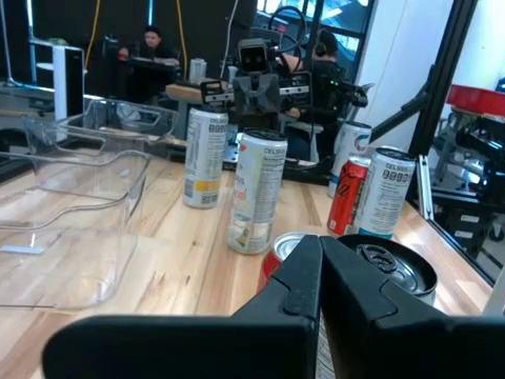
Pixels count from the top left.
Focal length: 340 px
Along where the gripper points, the separation between its tips and the silver can seen at (207, 121) is 14.0 in.
In the left-right direction, the red can seen at (355, 168) is displaced from the claw by 3.4 in right.
Ignoring sideways offset, the red can seen at (355, 168) is ahead of the fingertips along the tool axis by 15.1 in.
Seen from the wrist camera, the silver can seen at (207, 121) is offset from the fingertips by 4.6 in left.
